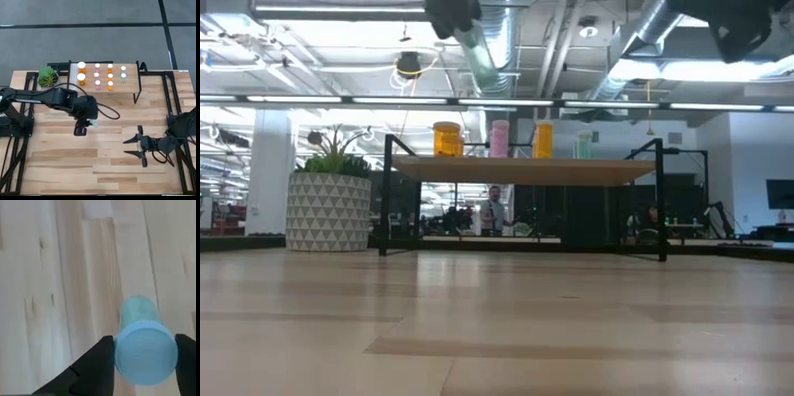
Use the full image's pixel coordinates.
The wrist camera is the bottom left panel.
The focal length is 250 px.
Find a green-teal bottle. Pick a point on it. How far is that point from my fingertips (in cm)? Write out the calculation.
Where the fingertips would meet: at (143, 347), depth ≈ 11.0 cm
Green-teal bottle: at (142, 346), depth ≈ 9.8 cm
Ahead = object depth − fingertip depth = 9.8 − 11.0 = -1.2 cm
Right of the fingertips ≈ -0.1 cm
Down from the fingertips ≈ -0.2 cm
Distance = √(ahead² + right² + down²) = √((-1.2)² + (-0.1)² + (-0.2)²) = 1.2 cm
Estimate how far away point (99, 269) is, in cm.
33.9
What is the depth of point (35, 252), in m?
0.341
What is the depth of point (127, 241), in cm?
34.4
